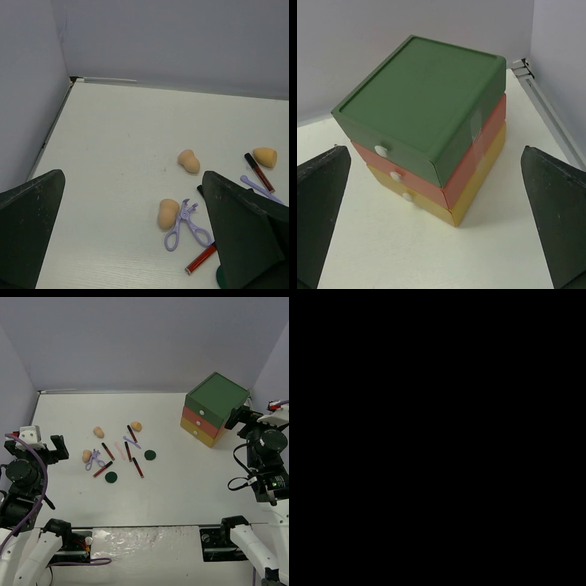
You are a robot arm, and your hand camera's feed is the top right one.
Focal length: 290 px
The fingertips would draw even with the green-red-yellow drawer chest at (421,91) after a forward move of 21 cm.
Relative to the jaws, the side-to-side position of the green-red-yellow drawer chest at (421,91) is 2 cm to the left.
